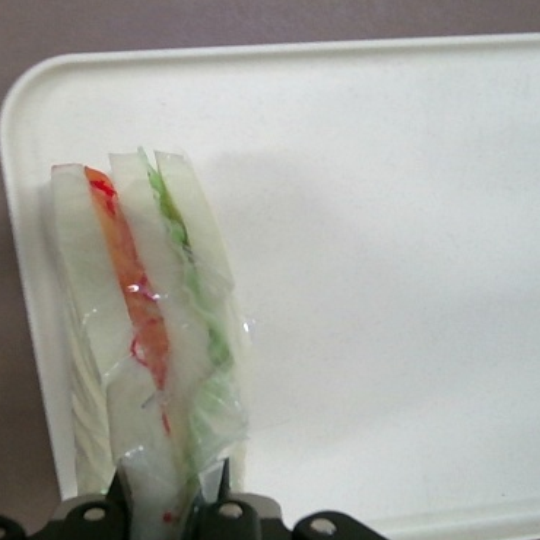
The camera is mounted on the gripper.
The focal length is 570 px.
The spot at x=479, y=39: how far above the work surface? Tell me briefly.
It's 0.0 cm up.

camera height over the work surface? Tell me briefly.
It's 25.8 cm up.

